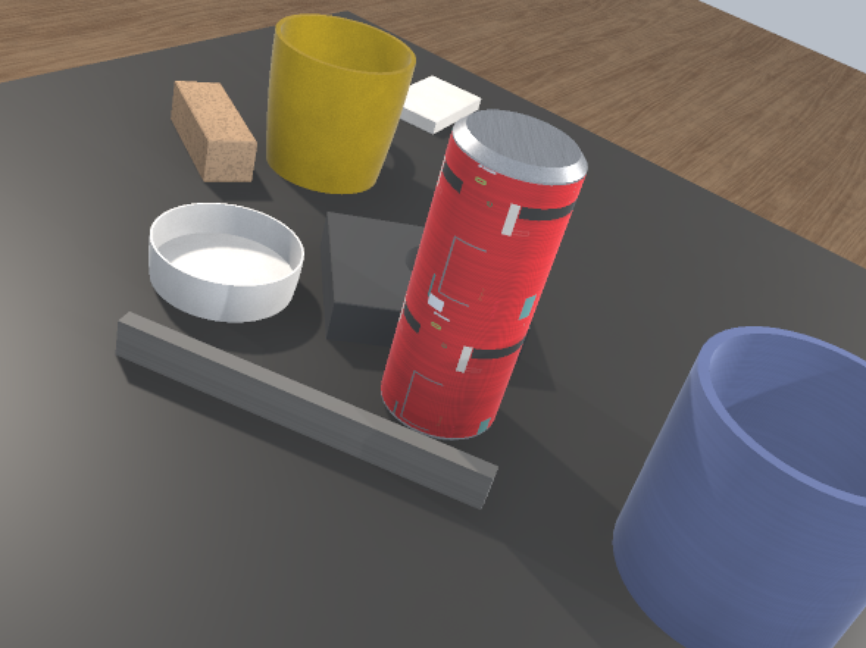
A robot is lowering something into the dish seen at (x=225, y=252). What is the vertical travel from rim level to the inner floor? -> 0.016 metres
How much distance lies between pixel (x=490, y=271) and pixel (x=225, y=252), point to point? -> 0.173 metres
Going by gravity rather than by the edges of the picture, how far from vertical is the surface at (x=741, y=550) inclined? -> 0 degrees
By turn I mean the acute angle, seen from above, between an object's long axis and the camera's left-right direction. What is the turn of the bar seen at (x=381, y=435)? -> 19 degrees
